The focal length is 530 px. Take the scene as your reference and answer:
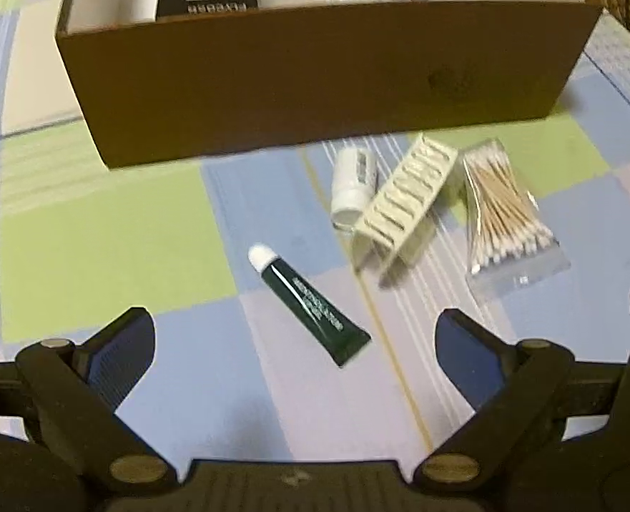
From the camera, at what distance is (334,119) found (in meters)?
0.342

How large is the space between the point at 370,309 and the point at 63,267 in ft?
0.620

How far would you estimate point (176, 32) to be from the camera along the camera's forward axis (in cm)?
25.3

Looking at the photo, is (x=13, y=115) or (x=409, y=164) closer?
(x=409, y=164)

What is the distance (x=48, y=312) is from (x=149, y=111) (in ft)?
0.448

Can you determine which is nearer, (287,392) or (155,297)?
(287,392)

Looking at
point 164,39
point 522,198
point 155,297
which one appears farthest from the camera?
point 522,198

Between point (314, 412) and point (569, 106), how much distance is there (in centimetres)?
31.9

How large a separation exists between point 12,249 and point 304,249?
7.54 inches

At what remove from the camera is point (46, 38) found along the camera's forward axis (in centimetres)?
40.3

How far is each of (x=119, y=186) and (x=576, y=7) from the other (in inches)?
12.75

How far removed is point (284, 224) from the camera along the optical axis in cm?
33.1

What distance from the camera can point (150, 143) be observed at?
0.329m

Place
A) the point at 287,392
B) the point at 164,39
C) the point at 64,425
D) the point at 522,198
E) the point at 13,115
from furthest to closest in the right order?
1. the point at 13,115
2. the point at 522,198
3. the point at 287,392
4. the point at 164,39
5. the point at 64,425

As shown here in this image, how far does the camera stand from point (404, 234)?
0.913 feet

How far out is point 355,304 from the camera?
307mm

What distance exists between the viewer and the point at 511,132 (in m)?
0.378

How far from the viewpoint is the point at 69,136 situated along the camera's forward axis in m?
0.354

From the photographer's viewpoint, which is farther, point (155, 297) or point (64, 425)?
point (155, 297)

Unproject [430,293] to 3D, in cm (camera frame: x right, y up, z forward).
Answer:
(6.8, -2.3, 31.3)

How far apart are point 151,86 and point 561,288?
28.2cm

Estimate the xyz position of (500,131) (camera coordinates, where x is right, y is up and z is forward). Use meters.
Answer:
(0.141, 0.091, 0.378)

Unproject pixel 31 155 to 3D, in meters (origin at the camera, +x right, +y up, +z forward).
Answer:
(-0.207, 0.069, 0.345)
